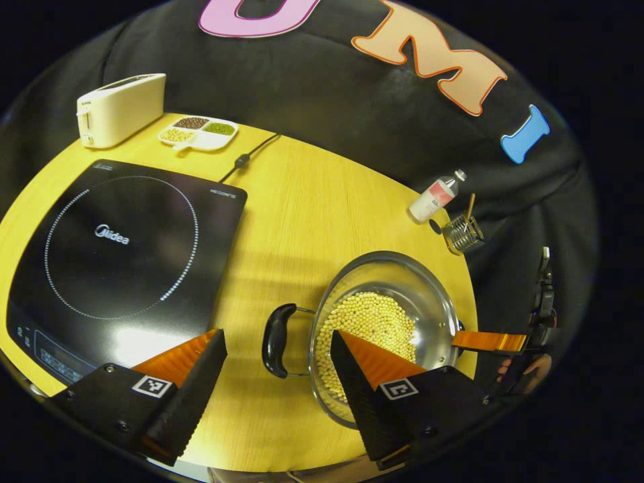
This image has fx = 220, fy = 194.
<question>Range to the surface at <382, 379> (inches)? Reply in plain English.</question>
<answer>In camera coordinates, the surface at <382, 379> has a depth of 3.3 inches.</answer>
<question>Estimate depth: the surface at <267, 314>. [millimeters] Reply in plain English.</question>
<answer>The distance from the camera to the surface at <267, 314> is 229 millimeters.</answer>
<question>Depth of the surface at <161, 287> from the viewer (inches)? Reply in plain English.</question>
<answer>The camera sees the surface at <161, 287> at a depth of 5.9 inches.</answer>
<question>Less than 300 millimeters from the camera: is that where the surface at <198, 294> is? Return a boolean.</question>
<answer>true</answer>
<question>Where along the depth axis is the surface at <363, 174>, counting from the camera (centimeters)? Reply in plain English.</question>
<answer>The depth of the surface at <363, 174> is 51.1 centimeters.</answer>
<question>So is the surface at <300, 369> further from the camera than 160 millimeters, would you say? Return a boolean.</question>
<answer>true</answer>
